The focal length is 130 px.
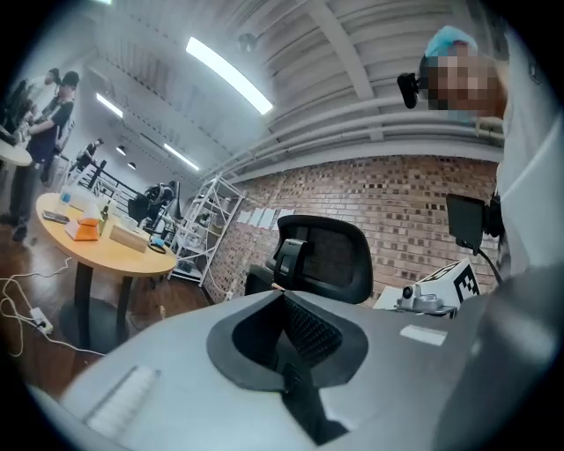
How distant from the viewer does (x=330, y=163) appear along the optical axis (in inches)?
59.76

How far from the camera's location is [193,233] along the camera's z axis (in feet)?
6.611

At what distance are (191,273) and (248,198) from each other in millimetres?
1641

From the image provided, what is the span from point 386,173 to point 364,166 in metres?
0.252

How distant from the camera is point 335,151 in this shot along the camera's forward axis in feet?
5.115

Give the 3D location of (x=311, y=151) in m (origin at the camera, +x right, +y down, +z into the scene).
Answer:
(0.447, -1.127, 1.853)

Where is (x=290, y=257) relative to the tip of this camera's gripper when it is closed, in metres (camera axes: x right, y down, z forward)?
(0.012, 0.026, 0.205)

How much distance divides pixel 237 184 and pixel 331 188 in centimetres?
240.8

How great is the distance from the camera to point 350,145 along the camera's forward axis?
144.6 centimetres

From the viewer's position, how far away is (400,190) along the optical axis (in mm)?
885

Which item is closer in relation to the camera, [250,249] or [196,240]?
[250,249]

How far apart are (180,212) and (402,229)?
1.632m

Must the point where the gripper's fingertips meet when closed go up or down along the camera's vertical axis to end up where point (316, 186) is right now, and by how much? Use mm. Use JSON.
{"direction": "up", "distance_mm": 500}

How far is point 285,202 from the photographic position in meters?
1.674

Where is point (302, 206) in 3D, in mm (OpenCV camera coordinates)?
(230, -205, 1470)

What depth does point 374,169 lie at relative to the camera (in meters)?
1.109

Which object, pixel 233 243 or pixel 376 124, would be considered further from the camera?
pixel 233 243

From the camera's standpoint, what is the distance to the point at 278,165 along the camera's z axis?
2.273m

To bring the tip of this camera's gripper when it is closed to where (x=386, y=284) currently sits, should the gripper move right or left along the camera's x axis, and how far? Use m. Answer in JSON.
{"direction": "right", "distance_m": 0.688}

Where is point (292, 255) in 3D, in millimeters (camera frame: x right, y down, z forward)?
(24, 75, 313)

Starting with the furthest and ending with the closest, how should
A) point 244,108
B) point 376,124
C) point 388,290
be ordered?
point 244,108
point 376,124
point 388,290

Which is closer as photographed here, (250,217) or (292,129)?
(292,129)

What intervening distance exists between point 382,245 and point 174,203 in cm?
153.3

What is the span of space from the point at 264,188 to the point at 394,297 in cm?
208.8

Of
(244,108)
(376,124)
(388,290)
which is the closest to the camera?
(388,290)

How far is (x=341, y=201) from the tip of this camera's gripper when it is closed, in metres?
1.262

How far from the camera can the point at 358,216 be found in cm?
104.2
